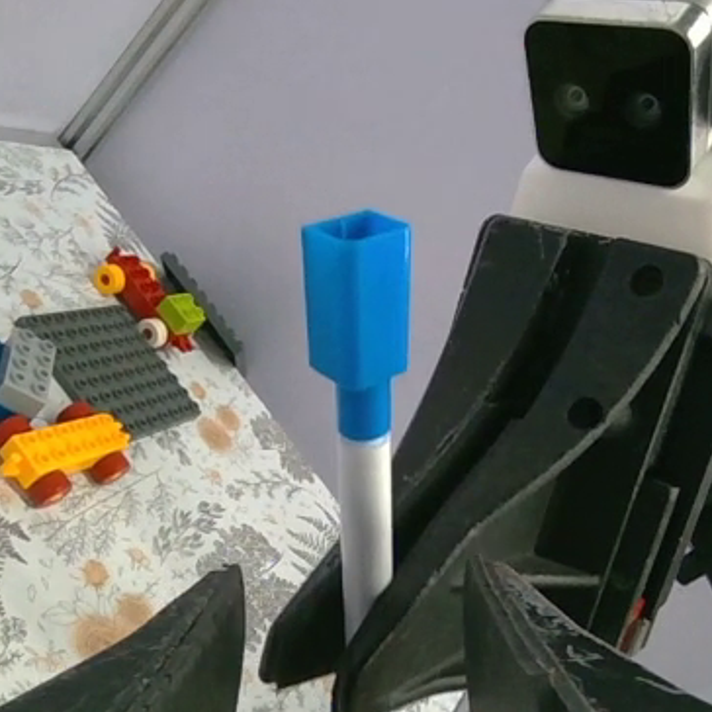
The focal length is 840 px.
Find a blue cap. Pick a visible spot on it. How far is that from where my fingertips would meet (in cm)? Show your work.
Where the fingertips would meet: at (355, 580), depth ≈ 14.9 cm
Blue cap: at (355, 245), depth ≈ 11.9 cm
Forward = object depth - fingertip depth = 11.9 - 14.9 = -3.0 cm
Right of the fingertips ≈ 0.0 cm
Down from the fingertips ≈ -5.1 cm
Distance = √(forward² + right² + down²) = √((-3.0)² + 0.0² + (-5.1)²) = 5.9 cm
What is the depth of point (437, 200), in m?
0.83
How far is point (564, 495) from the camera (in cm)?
19.9
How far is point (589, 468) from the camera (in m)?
0.20
